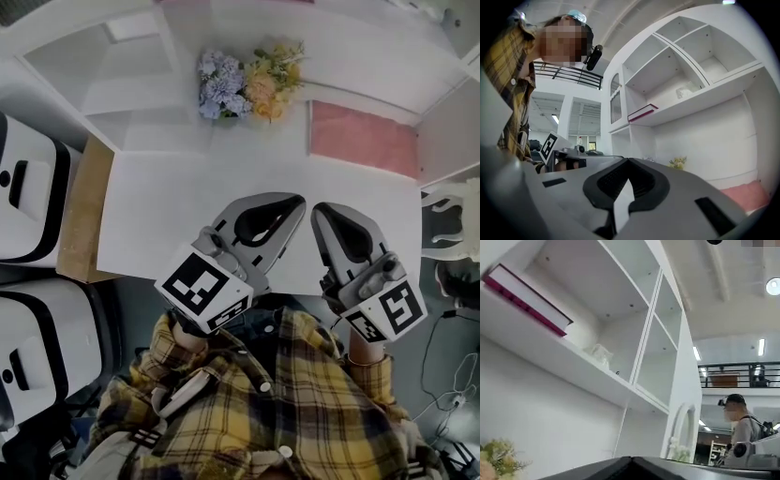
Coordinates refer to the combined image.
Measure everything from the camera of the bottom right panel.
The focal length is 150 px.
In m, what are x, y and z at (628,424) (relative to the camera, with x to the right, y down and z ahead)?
(-0.005, 0.322, 0.690)

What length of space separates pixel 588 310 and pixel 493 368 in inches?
16.40

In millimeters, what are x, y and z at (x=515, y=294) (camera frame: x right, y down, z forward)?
(-174, -108, 192)

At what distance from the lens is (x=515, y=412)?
0.35 metres

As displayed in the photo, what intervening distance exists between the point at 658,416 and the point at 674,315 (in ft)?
1.95

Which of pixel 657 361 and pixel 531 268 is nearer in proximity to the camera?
pixel 531 268

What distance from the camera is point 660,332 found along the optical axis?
64.5cm

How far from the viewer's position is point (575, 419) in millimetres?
507

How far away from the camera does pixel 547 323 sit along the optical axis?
0.784 feet

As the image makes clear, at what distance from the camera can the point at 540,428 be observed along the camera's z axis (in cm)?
39.9

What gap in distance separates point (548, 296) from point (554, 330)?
322mm

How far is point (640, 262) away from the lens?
2.204 feet

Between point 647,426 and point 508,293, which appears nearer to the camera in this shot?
point 508,293

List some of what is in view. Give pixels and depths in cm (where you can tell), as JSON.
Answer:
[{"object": "shelf", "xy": [559, 356], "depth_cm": 32.0}, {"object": "person", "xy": [742, 420]}]

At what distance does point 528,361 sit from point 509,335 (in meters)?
0.15

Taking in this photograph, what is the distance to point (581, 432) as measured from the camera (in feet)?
1.69

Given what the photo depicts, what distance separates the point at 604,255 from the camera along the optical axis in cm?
39.8

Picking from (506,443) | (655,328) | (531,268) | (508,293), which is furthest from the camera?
(655,328)
